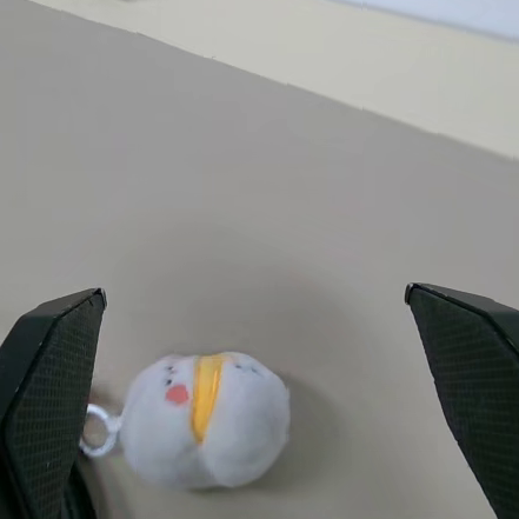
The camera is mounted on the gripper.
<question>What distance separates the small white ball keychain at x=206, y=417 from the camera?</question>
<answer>16.5 cm from the camera.</answer>
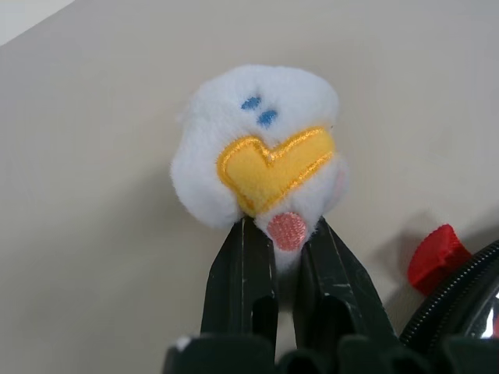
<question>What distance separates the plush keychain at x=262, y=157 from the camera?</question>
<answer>7.4 cm from the camera.</answer>
